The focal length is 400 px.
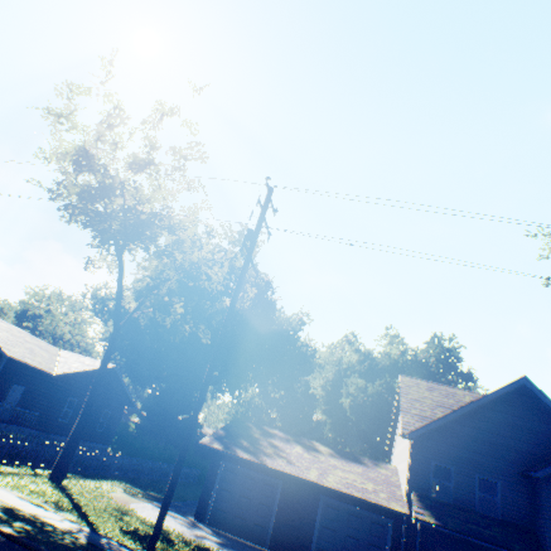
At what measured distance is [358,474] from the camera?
76.9 ft

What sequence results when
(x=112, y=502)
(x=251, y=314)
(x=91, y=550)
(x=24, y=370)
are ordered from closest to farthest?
(x=91, y=550) → (x=112, y=502) → (x=24, y=370) → (x=251, y=314)

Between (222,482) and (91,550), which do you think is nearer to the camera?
(91,550)

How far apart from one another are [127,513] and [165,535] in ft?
7.63

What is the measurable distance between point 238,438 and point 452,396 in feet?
44.3

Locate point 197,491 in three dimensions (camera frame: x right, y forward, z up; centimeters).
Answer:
(-690, 3563, -1826)

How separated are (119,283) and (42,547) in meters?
14.3

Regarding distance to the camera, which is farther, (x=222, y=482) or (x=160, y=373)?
(x=160, y=373)

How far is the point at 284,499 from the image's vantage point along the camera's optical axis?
72.1 feet

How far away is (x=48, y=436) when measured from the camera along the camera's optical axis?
27.0m

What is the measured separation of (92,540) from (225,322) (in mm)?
7382

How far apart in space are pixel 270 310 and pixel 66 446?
3552 cm

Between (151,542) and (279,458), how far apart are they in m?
13.5

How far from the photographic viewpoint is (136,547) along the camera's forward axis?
13.4m

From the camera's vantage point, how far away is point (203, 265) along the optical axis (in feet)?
85.0

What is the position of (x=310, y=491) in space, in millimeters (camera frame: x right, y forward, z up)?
(1648, 21987, -11012)

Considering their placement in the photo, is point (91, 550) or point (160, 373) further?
point (160, 373)

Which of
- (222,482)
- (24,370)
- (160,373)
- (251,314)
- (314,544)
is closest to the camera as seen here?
(314,544)

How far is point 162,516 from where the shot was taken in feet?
34.4

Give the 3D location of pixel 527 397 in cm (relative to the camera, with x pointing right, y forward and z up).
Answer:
(1291, 2267, -625)

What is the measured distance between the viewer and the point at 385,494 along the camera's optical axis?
21482 millimetres

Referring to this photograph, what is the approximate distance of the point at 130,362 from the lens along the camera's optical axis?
4523cm

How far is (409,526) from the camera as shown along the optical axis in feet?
68.4
